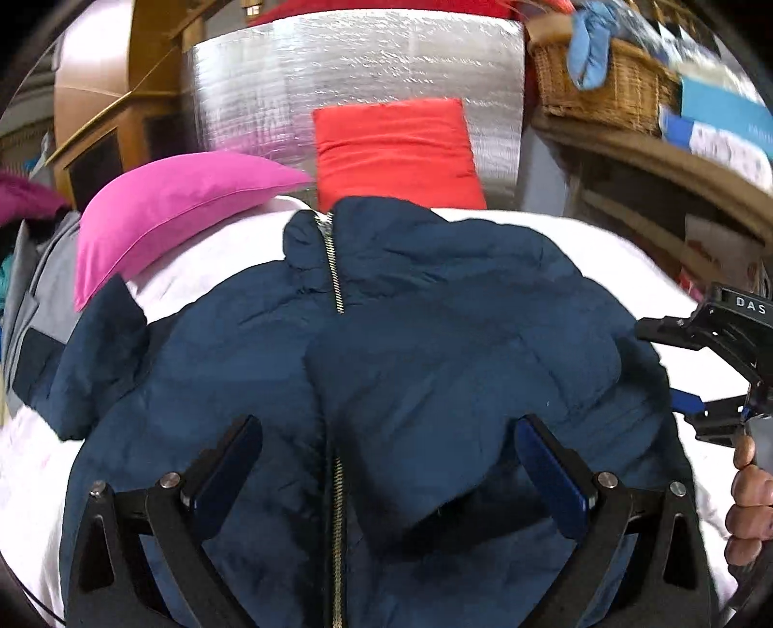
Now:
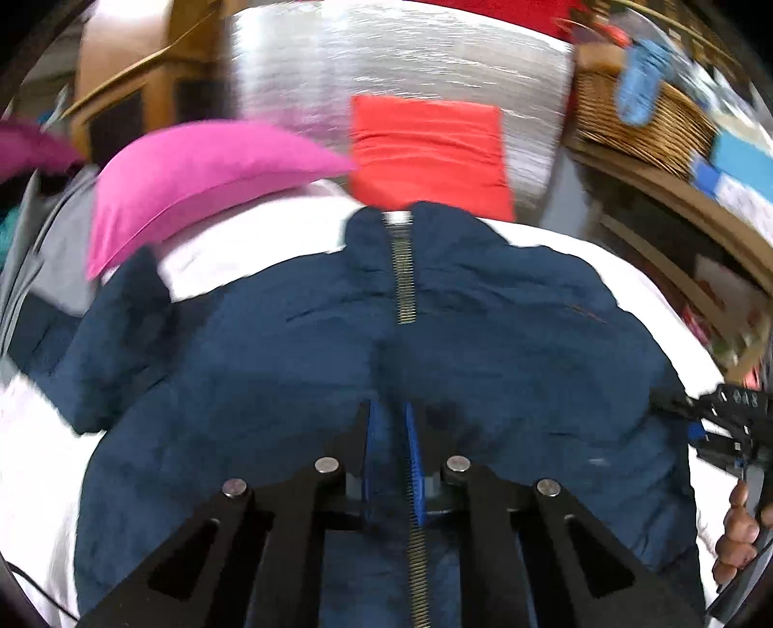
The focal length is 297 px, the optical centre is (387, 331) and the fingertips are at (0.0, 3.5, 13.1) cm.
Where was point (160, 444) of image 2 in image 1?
[127, 444]
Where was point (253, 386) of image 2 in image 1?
[208, 388]
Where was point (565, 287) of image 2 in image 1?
[508, 258]
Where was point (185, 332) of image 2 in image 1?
[154, 347]
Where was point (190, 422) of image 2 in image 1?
[153, 424]
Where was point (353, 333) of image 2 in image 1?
[293, 330]
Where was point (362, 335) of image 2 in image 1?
[301, 331]
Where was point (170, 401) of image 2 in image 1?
[139, 407]
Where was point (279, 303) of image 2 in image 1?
[230, 311]
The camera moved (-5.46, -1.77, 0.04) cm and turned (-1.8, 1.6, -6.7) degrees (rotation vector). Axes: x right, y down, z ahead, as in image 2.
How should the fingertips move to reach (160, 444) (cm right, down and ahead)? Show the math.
In image 1: (127, 444)
Lens distortion: too large to triangulate
Depth by eye ≈ 13.4 cm
Right of the camera ≈ -14.1 cm
Down from the camera ≈ 7.0 cm
From the fingertips = (right, down, depth) − fingertips = (-14.1, 7.0, 13.4) − (0.0, 3.5, 13.1) = (-14.1, 3.5, 0.3) cm
Would the fingertips close on that exact spot? no
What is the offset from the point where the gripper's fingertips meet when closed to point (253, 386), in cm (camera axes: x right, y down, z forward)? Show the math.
In image 1: (208, 388)
Lens distortion: too large to triangulate
Depth by eye ≈ 17.7 cm
Right of the camera ≈ -8.7 cm
Down from the camera ≈ 3.6 cm
From the fingertips = (right, down, depth) − fingertips = (-8.7, 3.6, 17.7) − (0.0, 3.5, 13.1) = (-8.7, 0.1, 4.6) cm
Would the fingertips close on that exact spot? no
